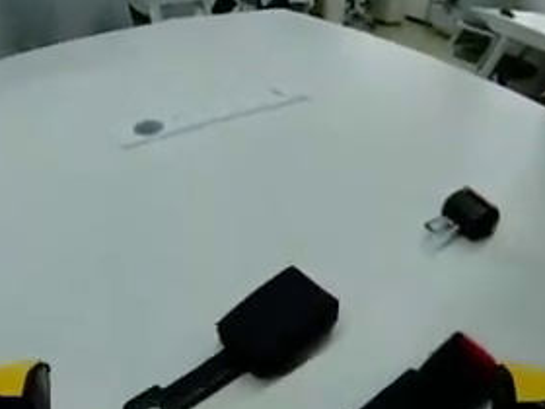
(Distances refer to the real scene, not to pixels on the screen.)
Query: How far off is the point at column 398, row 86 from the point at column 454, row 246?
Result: 41.2 cm
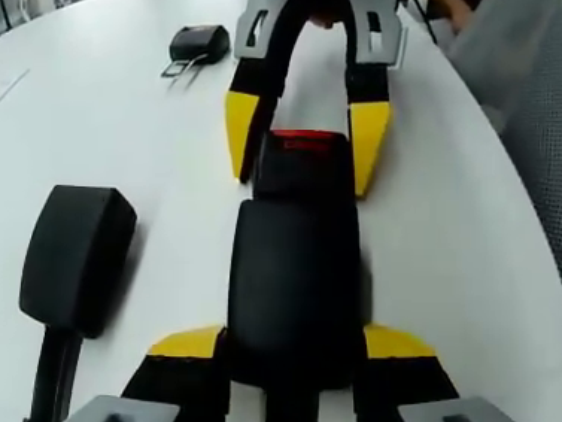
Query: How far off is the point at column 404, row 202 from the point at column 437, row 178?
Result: 3.1 cm
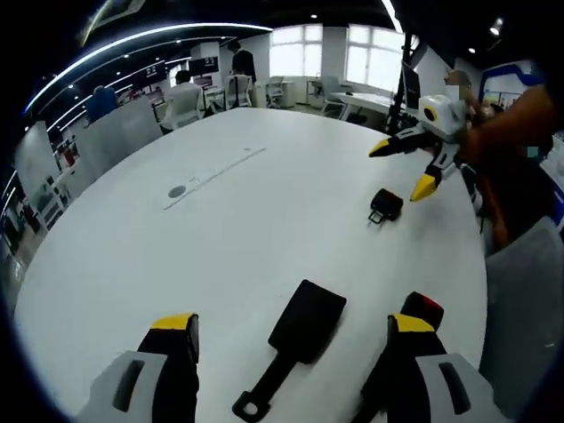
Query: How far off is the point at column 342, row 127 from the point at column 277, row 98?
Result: 415.0 cm
